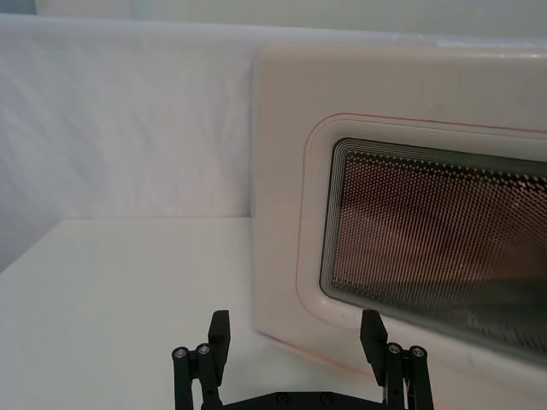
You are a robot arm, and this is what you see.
Q: Using depth, how far is the surface at (x=370, y=54) from the surface at (x=203, y=172)?
A: 37.5cm
Q: How far away from the viewer does the surface at (x=203, y=172) sit?
A: 54.3cm
Q: Using depth, how far is the surface at (x=102, y=86) from the surface at (x=99, y=393)?
A: 39.1cm
Q: distance from camera to the surface at (x=102, y=86)?
A: 47.1cm
Q: What is the distance between the surface at (x=116, y=54) and the surface at (x=387, y=38), measured point to point?
A: 38.4cm
Q: Is the distance from the camera to the surface at (x=116, y=54) greater than the distance to the surface at (x=48, y=196)?
A: nope
Q: How far does the surface at (x=387, y=38) lie from the point of view of this shot?
A: 49.5cm
